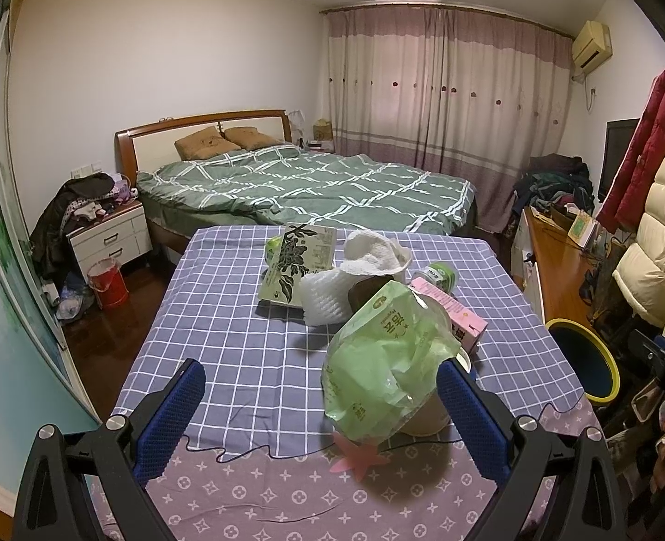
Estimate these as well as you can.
Question: From where this photo was taken, how far away is the red bucket @ column 107, row 282?
Answer: It's about 1.32 m away.

Question: Between the red bucket @ column 107, row 282 and the surface at column 375, row 340, what's the distance?
Answer: The distance is about 1.76 m.

Question: camera to the pink carton @ column 456, row 313 distance pls
Answer: Estimated at 0.33 m.

Question: Estimate the true distance between the green bed @ column 310, row 188 and the surface at column 178, row 58.
Answer: Roughly 1.81 m.

Question: need distance the checked tablecloth @ column 236, row 332 to the floral-printed packet @ column 299, row 262
Answer: I'd say 0.13 m.

Question: Estimate depth: the floral-printed packet @ column 299, row 262.
Answer: 0.39 m from the camera.

Question: Please report how much more distance separates the camera from the surface at column 390, row 61 than from the crumpled green plastic bag @ column 384, row 364.
Answer: 2.37 m more distance.

